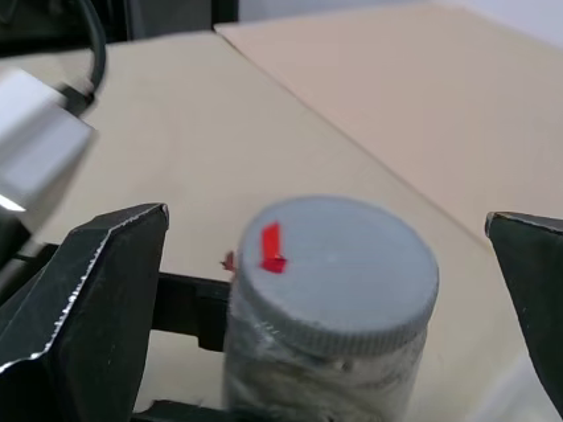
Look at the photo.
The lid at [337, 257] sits 5.6 inches from the camera.
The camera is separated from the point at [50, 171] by 4.7 inches.
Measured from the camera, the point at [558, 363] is 3.2 inches away.
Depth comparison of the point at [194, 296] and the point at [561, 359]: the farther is the point at [194, 296].
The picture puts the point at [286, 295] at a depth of 5.1 inches.
